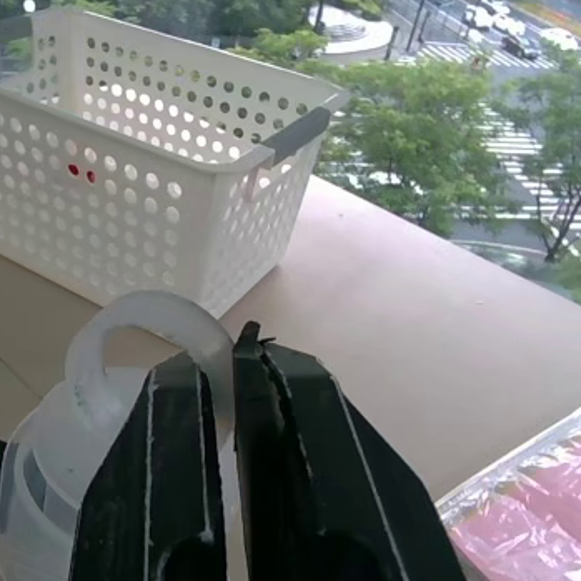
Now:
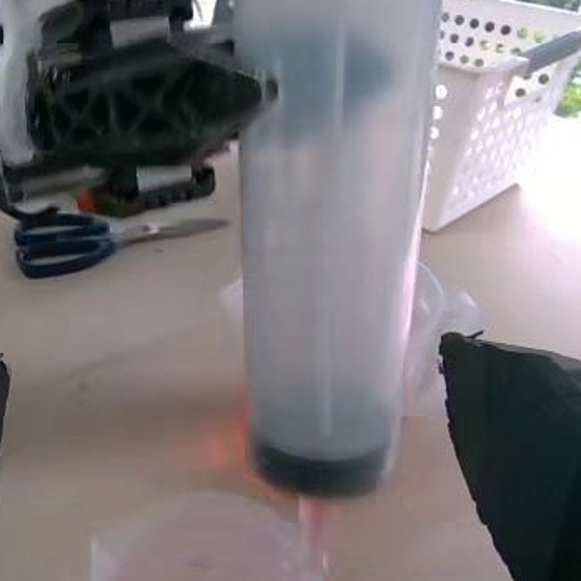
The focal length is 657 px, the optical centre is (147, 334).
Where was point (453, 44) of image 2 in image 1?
[189, 97]
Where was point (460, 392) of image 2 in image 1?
on the gripper
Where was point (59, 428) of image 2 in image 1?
out of view
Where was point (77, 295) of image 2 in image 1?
out of view
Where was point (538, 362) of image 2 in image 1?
on the gripper
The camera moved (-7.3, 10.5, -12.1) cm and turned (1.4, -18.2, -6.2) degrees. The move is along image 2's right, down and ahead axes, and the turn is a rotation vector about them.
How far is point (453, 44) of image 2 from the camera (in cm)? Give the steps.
Match in image 1: (189, 97)
Lens distortion: too large to triangulate
Depth by eye: about 56.2 cm
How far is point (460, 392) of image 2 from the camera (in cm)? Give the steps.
Match in image 1: it moves with the camera, so can't triangulate
Depth by eye: about 9.5 cm
